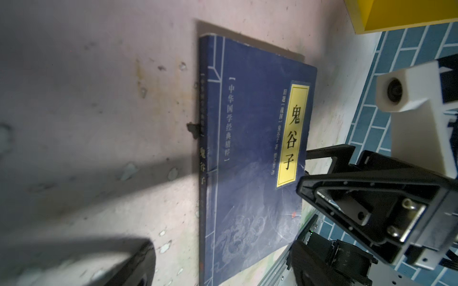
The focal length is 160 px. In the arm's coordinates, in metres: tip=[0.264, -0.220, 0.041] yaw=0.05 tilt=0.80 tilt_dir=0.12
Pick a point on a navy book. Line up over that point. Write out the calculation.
Navy book: at (258, 86)
Spot straight below the gripper: (199, 221)
Gap right in the image ~ 0.049 m
Gap up in the image ~ 0.079 m
Image right, in the arm's axes = (cos(yaw), sin(yaw)) = (cos(0.05), sin(0.05)) = (0.999, 0.050)
Image up, in the arm's axes = (-sin(yaw), cos(yaw)) = (-0.050, 0.999)
Move = gap right * image right + gap up * image up = 0.049 * (0.999, 0.050) + 0.079 * (-0.050, 0.999) = (0.045, 0.081) m
Target = tip + move = (0.264, -0.220) + (0.045, 0.081) = (0.309, -0.139) m
Length of the move = sqrt(0.045**2 + 0.081**2) = 0.093 m
Already lined up (within 0.02 m)? 0.093 >= 0.02, so no
